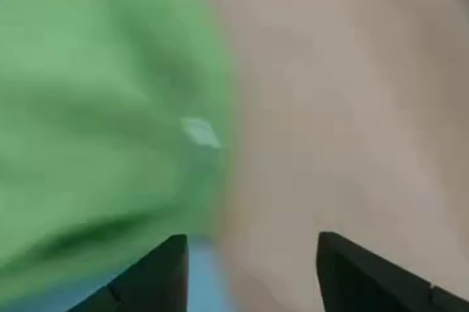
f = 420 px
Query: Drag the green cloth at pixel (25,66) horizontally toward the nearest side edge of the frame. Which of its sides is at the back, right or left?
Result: Right.
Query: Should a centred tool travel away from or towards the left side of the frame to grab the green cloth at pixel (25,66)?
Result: Towards.
